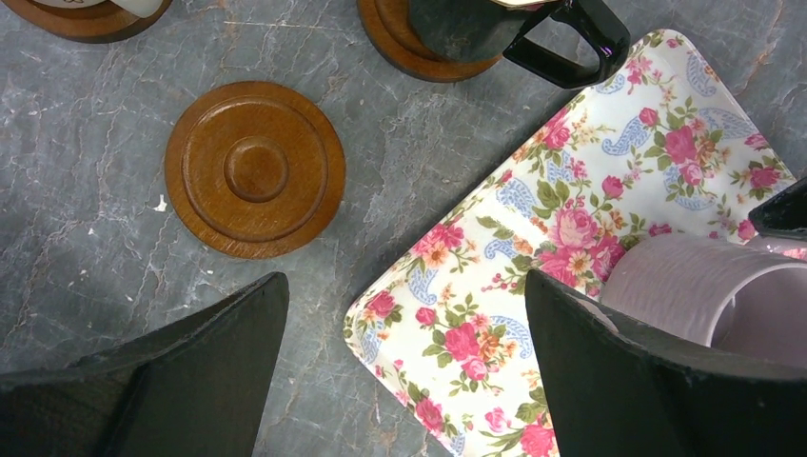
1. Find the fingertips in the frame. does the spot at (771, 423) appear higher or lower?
lower
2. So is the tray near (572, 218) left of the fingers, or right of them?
right
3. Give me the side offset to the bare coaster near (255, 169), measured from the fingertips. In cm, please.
left: 9.4
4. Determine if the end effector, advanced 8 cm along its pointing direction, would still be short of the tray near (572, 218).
yes
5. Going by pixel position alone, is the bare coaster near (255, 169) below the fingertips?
no
